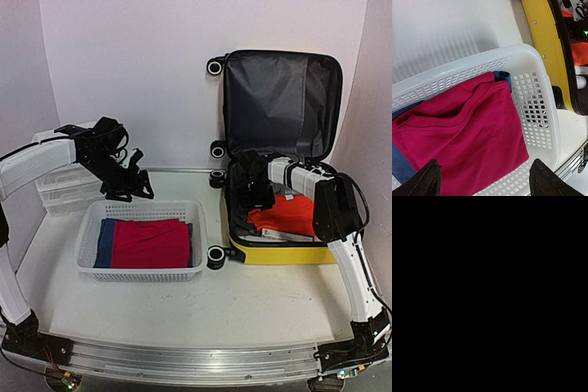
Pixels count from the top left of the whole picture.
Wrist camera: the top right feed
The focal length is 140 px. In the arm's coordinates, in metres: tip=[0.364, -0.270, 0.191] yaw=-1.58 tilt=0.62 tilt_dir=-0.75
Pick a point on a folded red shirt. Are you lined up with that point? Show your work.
Folded red shirt: pixel (462, 130)
Spot straight below the gripper: (450, 129)
Offset right in the picture ≈ 0.022 m
Offset up in the picture ≈ -0.005 m
Picture right, in the arm's axes = (cos(yaw), sin(yaw)) = (cos(-1.58), sin(-1.58)) = (-0.009, -1.000)
Picture up, in the arm's axes = (-sin(yaw), cos(yaw)) = (1.000, -0.009)
Move = offset right * picture right + offset up * picture up = 0.022 * (-0.009, -1.000) + (-0.005) * (1.000, -0.009) = (-0.005, -0.022) m
Goal = tip + move = (0.364, -0.270) + (-0.005, -0.022) = (0.359, -0.292) m
Length of the move = sqrt((-0.005)^2 + (-0.022)^2) = 0.023 m
Lined up (within 0.02 m)? 0.023 >= 0.02, so no
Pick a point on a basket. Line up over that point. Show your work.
Basket: pixel (539, 81)
Spot straight below the gripper: (450, 129)
Offset right in the picture ≈ 0.140 m
Offset up in the picture ≈ 0.077 m
Picture right, in the arm's axes = (cos(yaw), sin(yaw)) = (cos(-1.58), sin(-1.58)) = (-0.009, -1.000)
Picture up, in the arm's axes = (-sin(yaw), cos(yaw)) = (1.000, -0.009)
Move = offset right * picture right + offset up * picture up = 0.140 * (-0.009, -1.000) + 0.077 * (1.000, -0.009) = (0.076, -0.141) m
Goal = tip + move = (0.364, -0.270) + (0.076, -0.141) = (0.440, -0.411) m
Length of the move = sqrt(0.076^2 + (-0.141)^2) = 0.160 m
Lined up before moving (within 0.02 m)? 0.160 >= 0.02, so no
